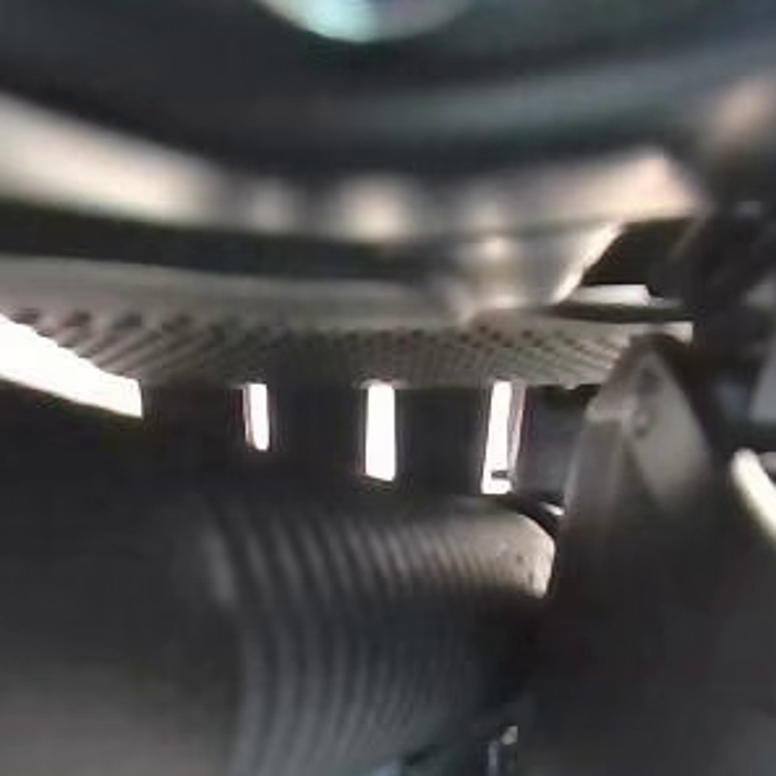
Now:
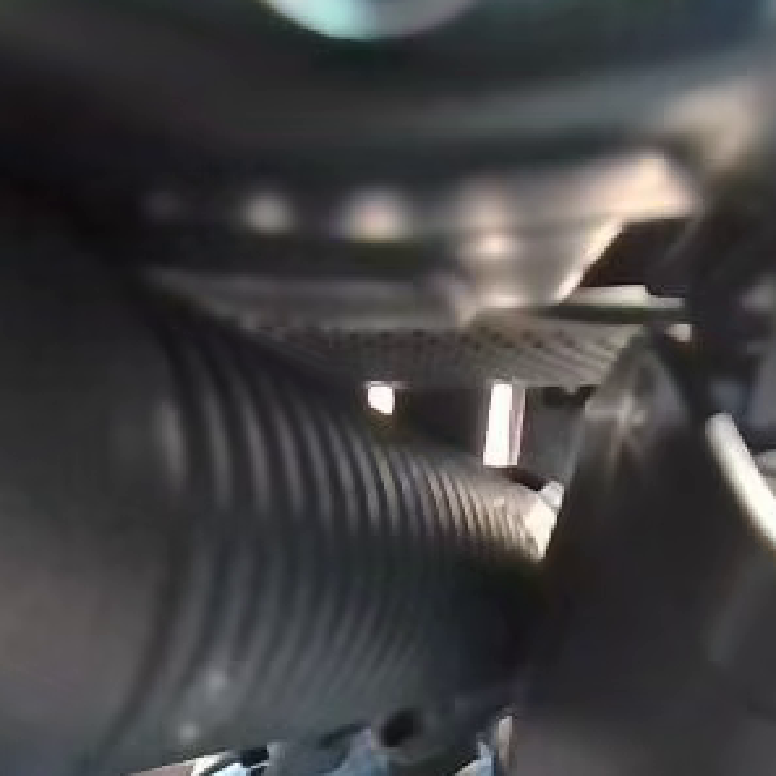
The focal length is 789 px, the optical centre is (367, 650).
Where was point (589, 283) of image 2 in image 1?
on the gripper
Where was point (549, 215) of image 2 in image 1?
on the gripper
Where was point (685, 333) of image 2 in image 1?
on the gripper
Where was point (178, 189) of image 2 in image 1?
on the gripper
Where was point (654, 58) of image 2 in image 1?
on the gripper
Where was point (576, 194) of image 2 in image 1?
on the gripper
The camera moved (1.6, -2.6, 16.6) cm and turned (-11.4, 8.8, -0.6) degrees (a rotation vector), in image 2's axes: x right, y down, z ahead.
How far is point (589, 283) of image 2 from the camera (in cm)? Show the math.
Same point in image 1: it moves with the camera, so can't triangulate
Estimated depth ≈ 7.0 cm
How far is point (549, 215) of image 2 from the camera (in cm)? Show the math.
Same point in image 1: it moves with the camera, so can't triangulate
Estimated depth ≈ 5.1 cm
